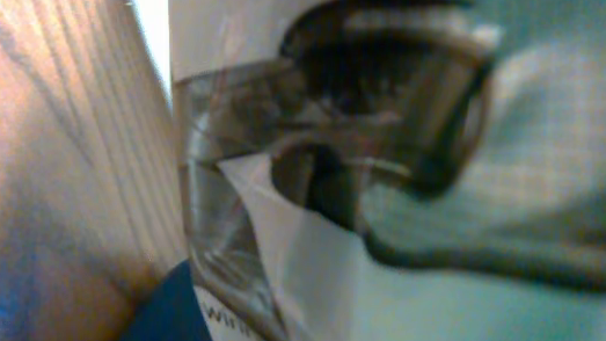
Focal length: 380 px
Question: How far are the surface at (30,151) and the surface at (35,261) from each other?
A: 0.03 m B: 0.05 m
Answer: B

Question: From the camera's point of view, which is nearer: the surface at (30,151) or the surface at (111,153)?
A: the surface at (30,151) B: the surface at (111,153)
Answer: A

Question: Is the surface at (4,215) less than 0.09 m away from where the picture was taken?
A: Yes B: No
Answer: B

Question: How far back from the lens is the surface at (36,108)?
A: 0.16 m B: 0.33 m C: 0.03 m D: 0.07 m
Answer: A

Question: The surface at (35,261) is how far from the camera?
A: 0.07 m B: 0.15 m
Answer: B

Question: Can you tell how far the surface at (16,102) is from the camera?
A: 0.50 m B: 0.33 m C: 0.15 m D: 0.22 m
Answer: C

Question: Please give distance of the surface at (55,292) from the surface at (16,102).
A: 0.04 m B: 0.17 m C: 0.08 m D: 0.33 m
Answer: C

